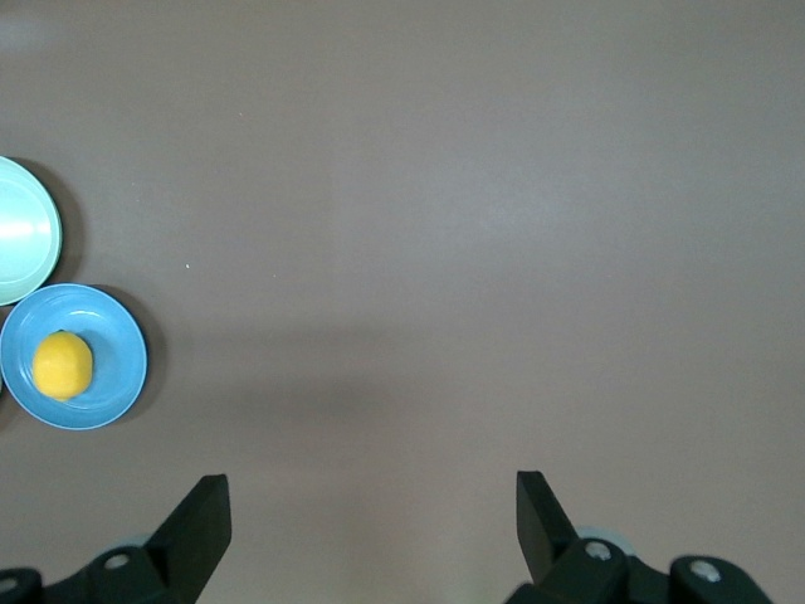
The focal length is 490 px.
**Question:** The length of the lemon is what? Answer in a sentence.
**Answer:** The true length of the lemon, not its pixel size, is 3.5 inches.

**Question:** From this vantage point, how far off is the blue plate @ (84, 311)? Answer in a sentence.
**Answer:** The photo places the blue plate @ (84, 311) at a depth of 25.7 inches.

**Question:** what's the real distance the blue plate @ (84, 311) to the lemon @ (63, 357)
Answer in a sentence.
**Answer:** distance from the blue plate @ (84, 311) to the lemon @ (63, 357) is roughly 2.9 inches

